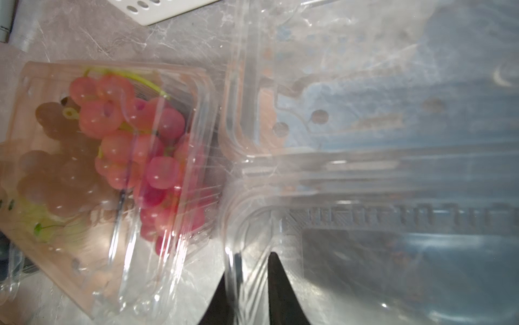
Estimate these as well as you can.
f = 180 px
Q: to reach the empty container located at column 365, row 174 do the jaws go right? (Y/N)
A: Y
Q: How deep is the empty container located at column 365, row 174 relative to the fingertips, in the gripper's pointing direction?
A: Counting only the direction the gripper points, the empty container located at column 365, row 174 is ahead of the jaw tips by 1.5 inches.
